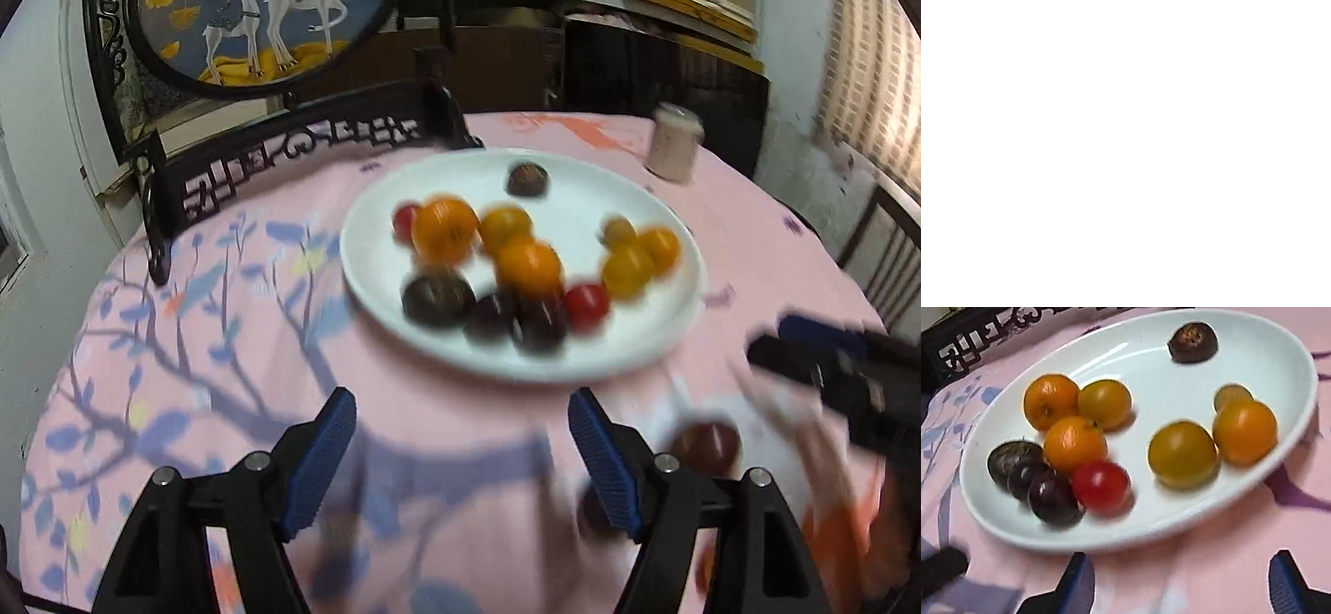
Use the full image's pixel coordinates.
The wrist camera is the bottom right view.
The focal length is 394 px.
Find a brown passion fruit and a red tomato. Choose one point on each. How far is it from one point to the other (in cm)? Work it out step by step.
Brown passion fruit: pixel (1192, 343), depth ≈ 31.3 cm
Red tomato: pixel (1101, 485), depth ≈ 20.7 cm
Offset in the image plane ≈ 12.1 cm
Depth offset = 31.3 - 20.7 = 10.6 cm
Distance = sqrt(offset in the image plane^2 + depth offset^2) = sqrt(12.1^2 + 10.6^2) = 16.1 cm
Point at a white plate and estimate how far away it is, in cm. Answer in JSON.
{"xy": [1139, 364], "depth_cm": 34.2}
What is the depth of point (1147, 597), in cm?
18.5
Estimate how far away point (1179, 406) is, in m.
0.284
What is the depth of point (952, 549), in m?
0.154
